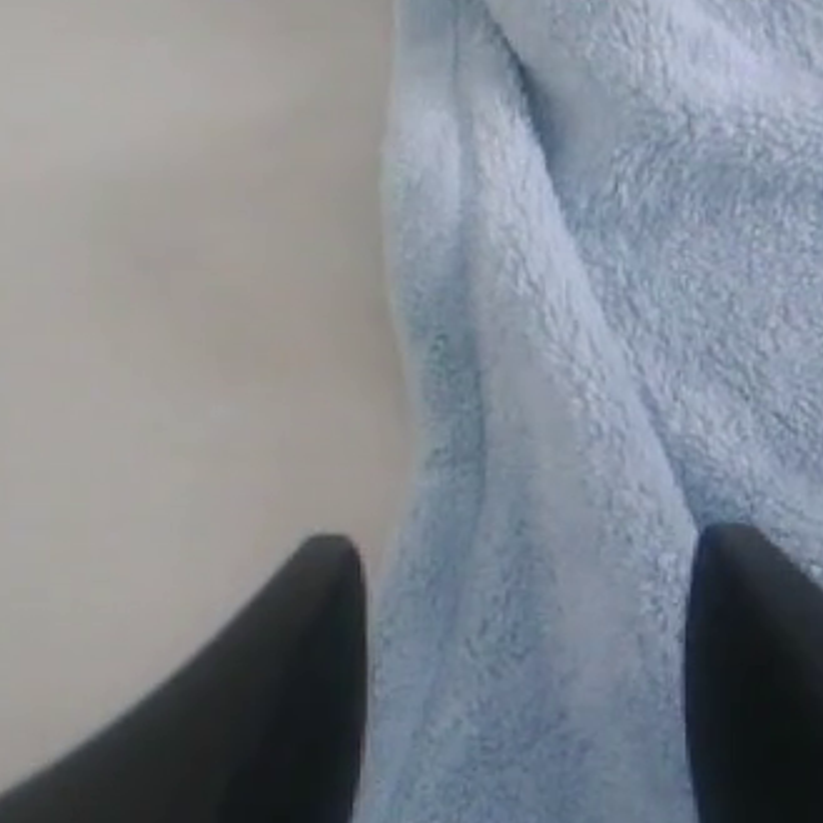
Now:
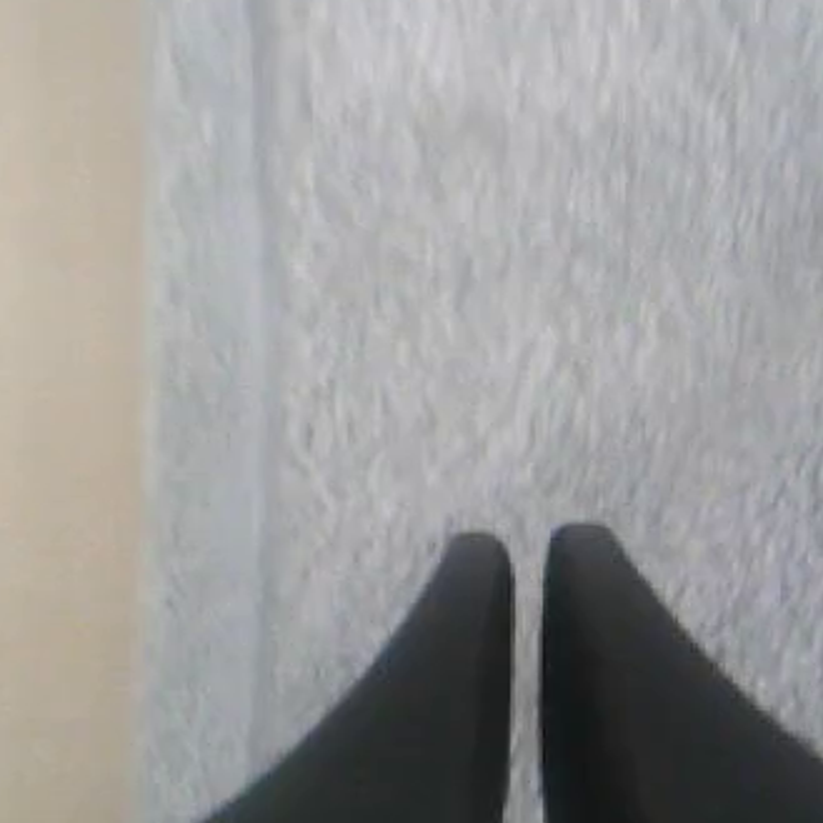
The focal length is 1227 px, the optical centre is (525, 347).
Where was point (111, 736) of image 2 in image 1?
out of view
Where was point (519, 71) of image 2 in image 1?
hidden
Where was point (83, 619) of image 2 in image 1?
out of view
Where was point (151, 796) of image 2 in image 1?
out of view
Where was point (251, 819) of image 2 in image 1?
on the gripper
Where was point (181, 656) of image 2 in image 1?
out of view
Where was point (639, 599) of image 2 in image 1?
on the gripper
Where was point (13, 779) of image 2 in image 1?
out of view
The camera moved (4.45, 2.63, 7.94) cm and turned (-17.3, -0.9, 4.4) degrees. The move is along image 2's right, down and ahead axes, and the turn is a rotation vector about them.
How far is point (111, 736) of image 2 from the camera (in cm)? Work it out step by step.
Match in image 1: out of view, so can't triangulate
Depth by eye ≈ 19.3 cm
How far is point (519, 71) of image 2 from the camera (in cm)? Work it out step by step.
Match in image 1: hidden, so can't triangulate
Depth by eye ≈ 18.8 cm
